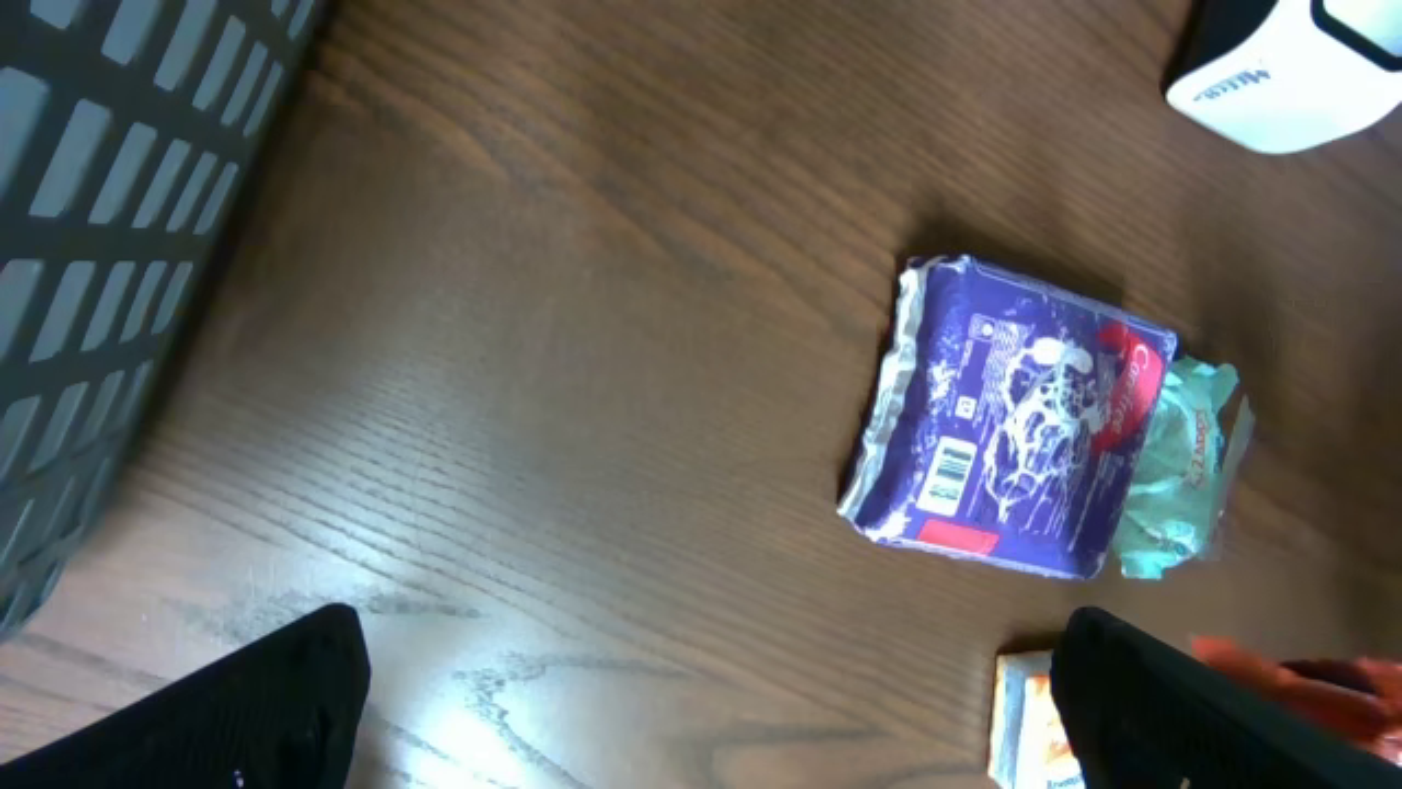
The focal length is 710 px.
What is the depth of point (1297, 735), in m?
0.06
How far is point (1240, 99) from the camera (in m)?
0.34
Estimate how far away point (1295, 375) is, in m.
0.41
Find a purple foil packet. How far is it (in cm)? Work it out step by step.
Location: (1019, 384)
Opposite edges: (957, 557), (1046, 286)
Size in pixels = √((1046 - 957)² + (557 - 286)²) = 285 px
True size ≈ 12.4 cm
Distance from the camera = focal length · true size / size in pixels = 710 · 12.4 / 285 = 30.9 cm
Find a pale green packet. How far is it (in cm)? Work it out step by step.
Location: (1186, 472)
Opposite edges: (1151, 577), (1221, 367)
Size in pixels = √((1221 - 1151)² + (577 - 367)²) = 221 px
True size ≈ 11.4 cm
Distance from the camera = focal length · true size / size in pixels = 710 · 11.4 / 221 = 36.6 cm
